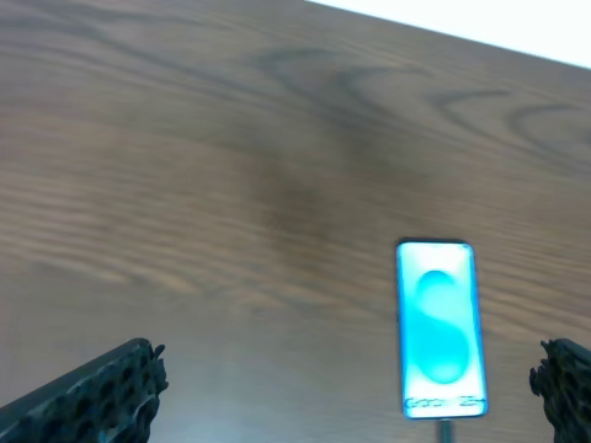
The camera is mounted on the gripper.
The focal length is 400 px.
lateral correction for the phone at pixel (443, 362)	right
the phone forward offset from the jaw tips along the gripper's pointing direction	193 millimetres
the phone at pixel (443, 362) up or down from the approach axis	down
